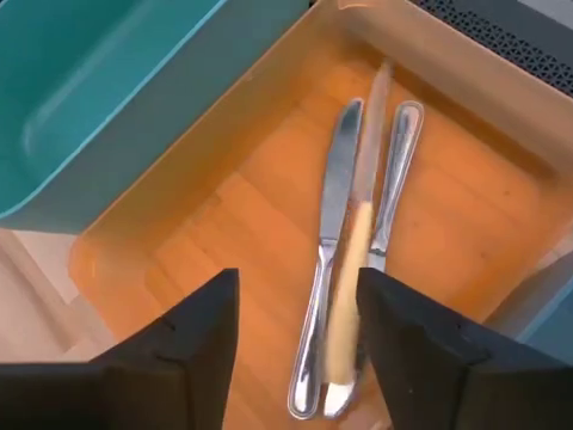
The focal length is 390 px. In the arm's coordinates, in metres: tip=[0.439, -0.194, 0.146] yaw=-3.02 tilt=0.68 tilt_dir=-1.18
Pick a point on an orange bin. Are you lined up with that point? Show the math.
Orange bin: at (188, 227)
Where the gripper would land, going straight down: (331, 311)
Error right in the picture ≈ -0.102 m
Error up in the picture ≈ 0.060 m
Picture right, in the arm's axes = (cos(yaw), sin(yaw)) = (cos(-3.02), sin(-3.02)) = (-0.993, -0.121)
Picture up, in the arm's axes = (-sin(yaw), cos(yaw)) = (0.121, -0.993)
Move = error right * picture right + error up * picture up = -0.102 * (-0.993, -0.121) + 0.060 * (0.121, -0.993) = (0.109, -0.047) m
Goal = tip + move = (0.439, -0.194) + (0.109, -0.047) = (0.548, -0.241) m
Distance to move = sqrt(0.109^2 + (-0.047)^2) = 0.119 m
Lined up (within 0.02 m)? 0.119 >= 0.02, so no
